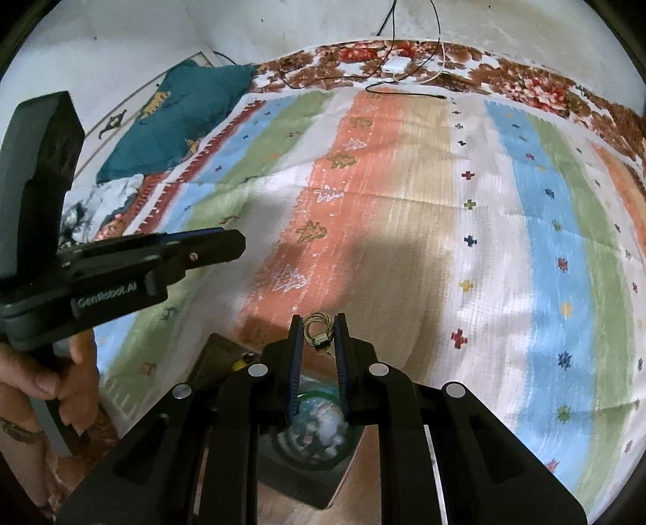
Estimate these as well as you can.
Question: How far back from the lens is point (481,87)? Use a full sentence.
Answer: Seen from the camera, point (481,87) lies at a depth of 44.3 centimeters.

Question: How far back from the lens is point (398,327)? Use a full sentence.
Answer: Seen from the camera, point (398,327) lies at a depth of 22.2 centimeters.

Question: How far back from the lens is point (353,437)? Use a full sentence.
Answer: Seen from the camera, point (353,437) lies at a depth of 17.1 centimeters.

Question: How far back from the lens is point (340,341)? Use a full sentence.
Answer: Seen from the camera, point (340,341) lies at a depth of 9.8 centimeters.

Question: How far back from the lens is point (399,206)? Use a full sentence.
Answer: Seen from the camera, point (399,206) lies at a depth of 29.7 centimeters.

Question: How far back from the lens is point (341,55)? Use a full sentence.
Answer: Seen from the camera, point (341,55) lies at a depth of 65.7 centimeters.

